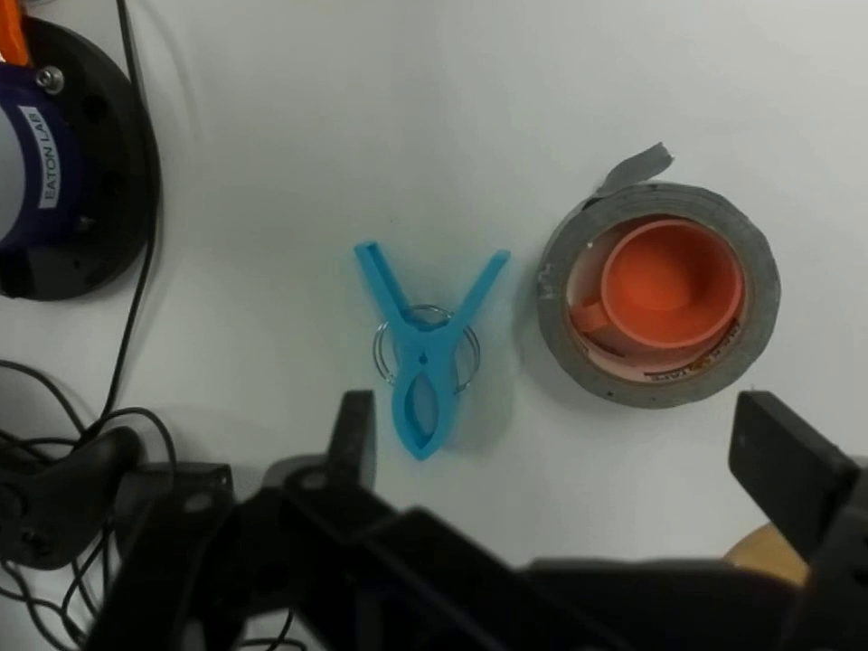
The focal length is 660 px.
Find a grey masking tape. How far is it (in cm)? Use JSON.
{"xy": [630, 197], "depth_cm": 28.2}
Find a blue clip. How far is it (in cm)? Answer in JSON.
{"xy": [425, 342], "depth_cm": 34.7}
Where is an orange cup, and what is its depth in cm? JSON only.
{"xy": [666, 301], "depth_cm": 32.9}
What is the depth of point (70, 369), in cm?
42.3
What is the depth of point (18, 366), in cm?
42.8
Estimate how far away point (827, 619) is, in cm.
7.5
